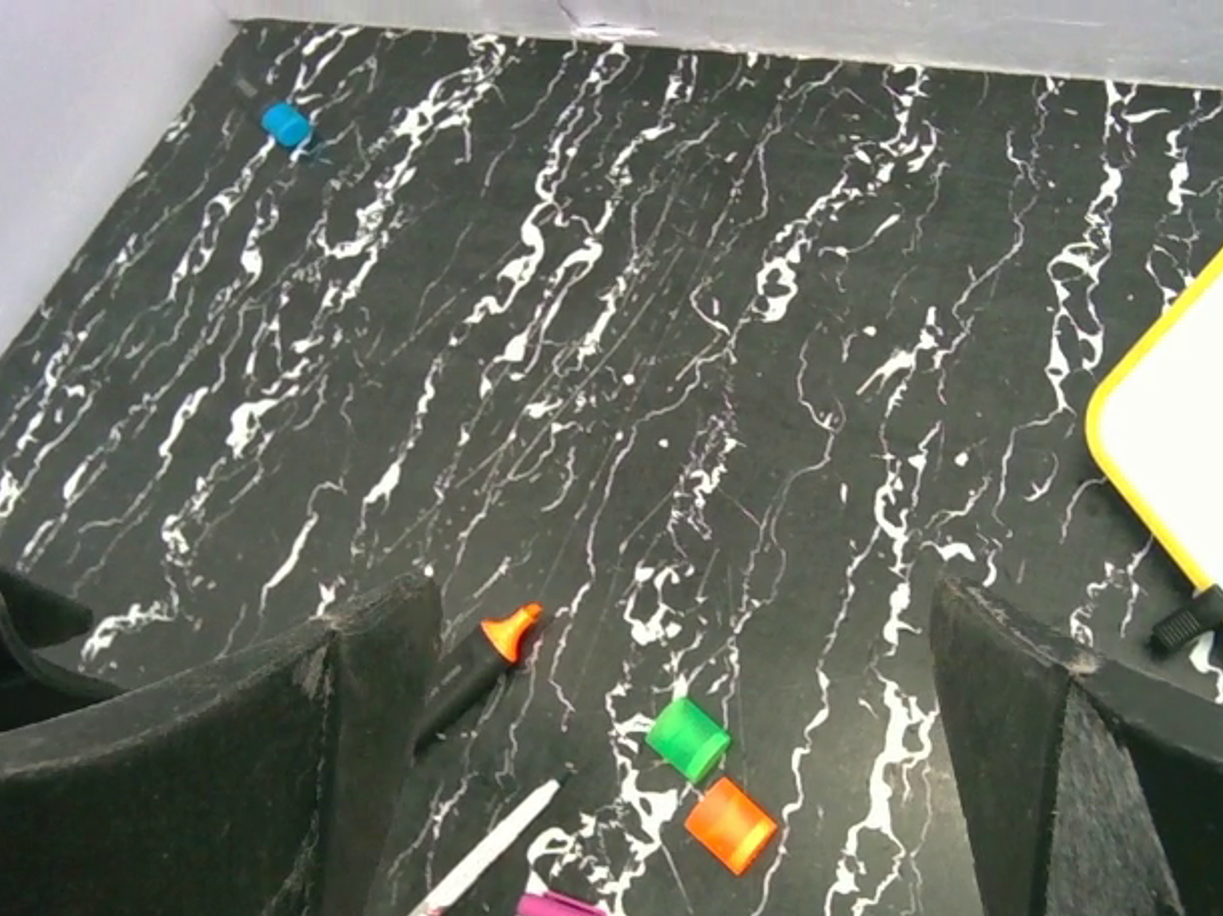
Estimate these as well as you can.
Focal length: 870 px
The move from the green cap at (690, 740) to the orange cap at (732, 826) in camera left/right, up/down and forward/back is 1.8cm right, 3.1cm down and 1.9cm back.
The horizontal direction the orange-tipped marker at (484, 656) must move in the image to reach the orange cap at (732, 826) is right.
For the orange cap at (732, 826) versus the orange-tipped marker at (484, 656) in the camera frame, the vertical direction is down.
